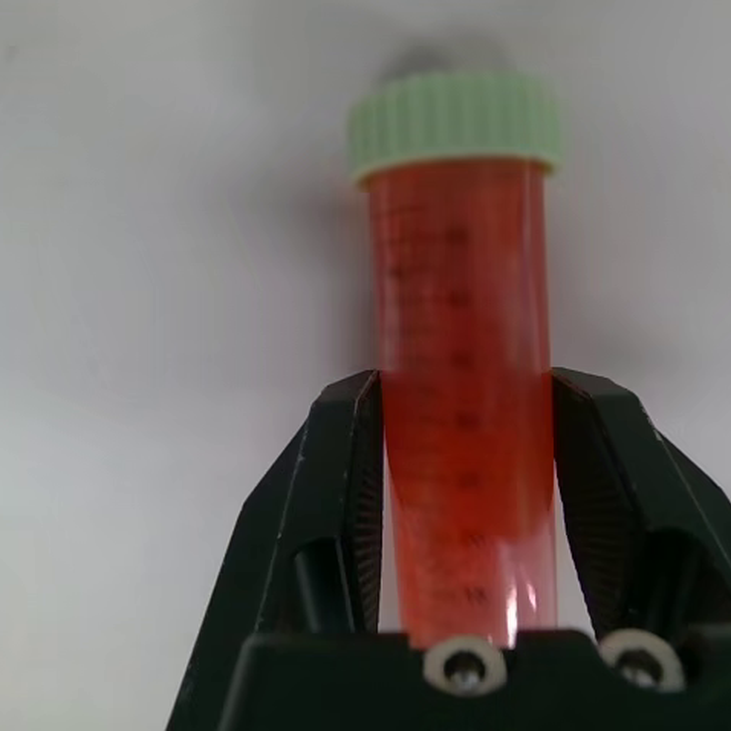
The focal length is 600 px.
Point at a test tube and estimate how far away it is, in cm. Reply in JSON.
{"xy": [454, 150], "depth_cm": 8.2}
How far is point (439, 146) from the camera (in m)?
0.082
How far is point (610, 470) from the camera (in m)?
0.070
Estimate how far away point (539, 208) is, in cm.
8.9
